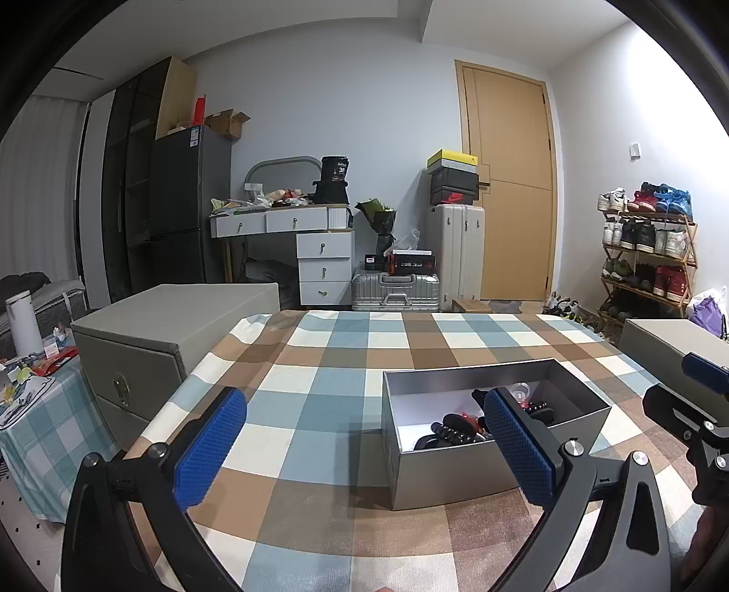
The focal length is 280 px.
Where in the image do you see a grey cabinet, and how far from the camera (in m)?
(168,342), 0.315 m

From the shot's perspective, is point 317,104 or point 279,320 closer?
point 279,320

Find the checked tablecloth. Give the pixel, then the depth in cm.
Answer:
[328,364], 37.1 cm

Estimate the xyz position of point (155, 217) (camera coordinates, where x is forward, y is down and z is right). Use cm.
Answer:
(158.5, -70.0, -157.0)

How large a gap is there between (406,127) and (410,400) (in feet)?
7.128

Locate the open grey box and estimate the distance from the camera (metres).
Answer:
[455, 469], 0.148 metres

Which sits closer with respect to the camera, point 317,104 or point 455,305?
point 455,305

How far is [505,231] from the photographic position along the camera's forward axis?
202.9cm

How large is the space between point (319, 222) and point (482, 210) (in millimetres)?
989

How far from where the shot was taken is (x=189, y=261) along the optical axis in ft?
5.483

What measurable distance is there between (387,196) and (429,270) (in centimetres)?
84.3

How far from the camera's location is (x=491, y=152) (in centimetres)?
182.6

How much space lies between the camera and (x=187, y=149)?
140.7 centimetres

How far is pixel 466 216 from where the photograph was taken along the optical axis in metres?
1.528

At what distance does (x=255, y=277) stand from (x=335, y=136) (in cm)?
122.0

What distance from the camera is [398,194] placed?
6.465 feet

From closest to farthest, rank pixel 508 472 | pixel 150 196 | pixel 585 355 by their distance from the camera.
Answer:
pixel 508 472 → pixel 585 355 → pixel 150 196

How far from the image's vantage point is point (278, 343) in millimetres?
425

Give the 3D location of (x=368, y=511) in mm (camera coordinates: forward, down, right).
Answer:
(161, 140, 2)

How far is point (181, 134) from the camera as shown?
53.80 inches

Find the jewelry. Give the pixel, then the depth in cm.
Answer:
(460, 426), 19.2 cm
